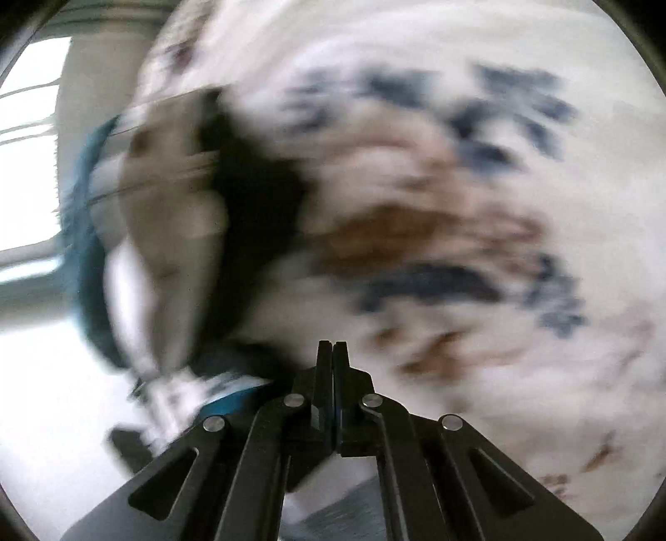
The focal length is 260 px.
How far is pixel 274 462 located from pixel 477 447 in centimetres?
5.5

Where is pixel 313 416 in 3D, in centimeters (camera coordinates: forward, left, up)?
(7.0, 0.5, -4.1)

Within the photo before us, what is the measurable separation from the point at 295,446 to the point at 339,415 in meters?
0.017

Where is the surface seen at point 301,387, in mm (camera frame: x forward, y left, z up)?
(86, 9, -37)

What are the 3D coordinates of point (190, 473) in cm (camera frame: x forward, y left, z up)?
(4.3, 3.4, -4.7)

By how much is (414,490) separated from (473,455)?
0.026 metres

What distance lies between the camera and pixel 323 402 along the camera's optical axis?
7.5 cm

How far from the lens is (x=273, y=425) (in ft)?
0.204

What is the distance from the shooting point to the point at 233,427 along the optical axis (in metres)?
0.065

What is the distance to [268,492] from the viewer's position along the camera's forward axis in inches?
1.59

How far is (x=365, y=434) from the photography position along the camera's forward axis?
65mm

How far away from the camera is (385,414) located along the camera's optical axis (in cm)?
6.7

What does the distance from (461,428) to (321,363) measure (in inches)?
2.26

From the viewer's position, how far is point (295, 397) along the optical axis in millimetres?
76

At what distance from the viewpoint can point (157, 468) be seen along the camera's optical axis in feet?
0.137

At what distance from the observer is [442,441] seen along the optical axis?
0.057 m

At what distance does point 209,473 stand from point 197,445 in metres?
0.011
